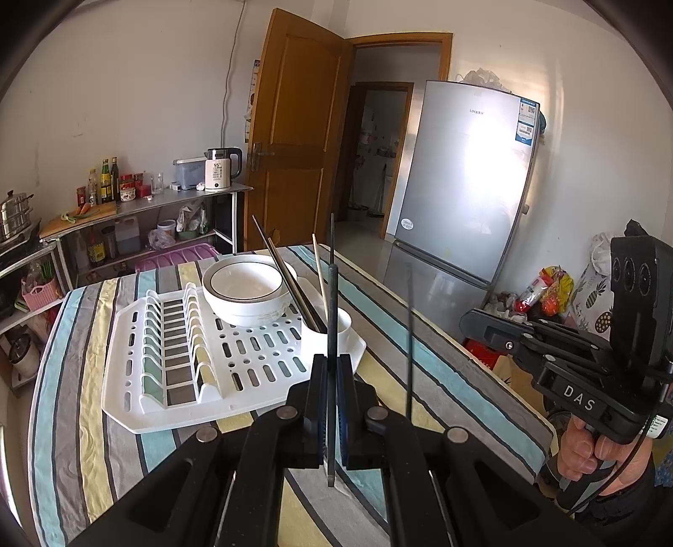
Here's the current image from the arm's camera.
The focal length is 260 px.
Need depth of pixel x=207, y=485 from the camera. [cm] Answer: 4.8 cm
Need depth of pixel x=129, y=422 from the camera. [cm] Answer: 20.6 cm
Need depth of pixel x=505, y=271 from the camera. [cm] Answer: 128.4 cm
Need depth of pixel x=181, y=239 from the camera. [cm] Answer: 141.8 cm
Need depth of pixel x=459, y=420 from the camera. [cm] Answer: 30.5 cm
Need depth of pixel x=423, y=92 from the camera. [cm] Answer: 205.3 cm
